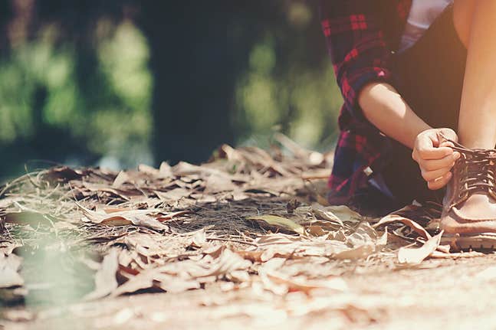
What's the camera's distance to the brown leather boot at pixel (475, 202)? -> 1.29 m
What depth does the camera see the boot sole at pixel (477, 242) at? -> 1.27 m
